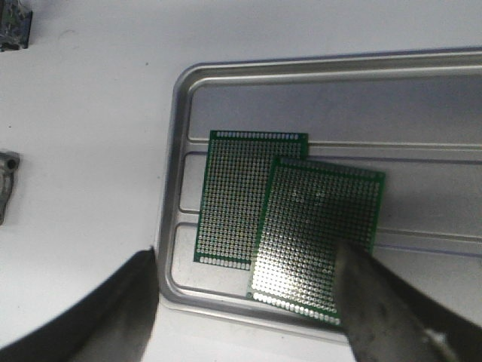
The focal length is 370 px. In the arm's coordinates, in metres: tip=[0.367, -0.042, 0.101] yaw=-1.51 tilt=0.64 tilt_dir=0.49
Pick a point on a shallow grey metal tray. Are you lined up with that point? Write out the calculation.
Shallow grey metal tray: pixel (401, 115)
Going straight down, the gripper lands at: (298, 265)
Offset right in the image ≈ 0.060 m
Offset up in the image ≈ 0.077 m
Image right, in the arm's axes = (cos(yaw), sin(yaw)) = (cos(-1.51), sin(-1.51)) = (0.061, -0.998)
Image up, in the arm's axes = (-sin(yaw), cos(yaw)) = (0.998, 0.061)
Move = offset right * image right + offset up * image up = 0.060 * (0.061, -0.998) + 0.077 * (0.998, 0.061) = (0.081, -0.055) m
New position = tip + move = (0.367, -0.042) + (0.081, -0.055) = (0.448, -0.097) m
Length of the move = sqrt(0.081^2 + (-0.055)^2) = 0.098 m
Lined up (within 0.02 m)? 0.098 >= 0.02, so no
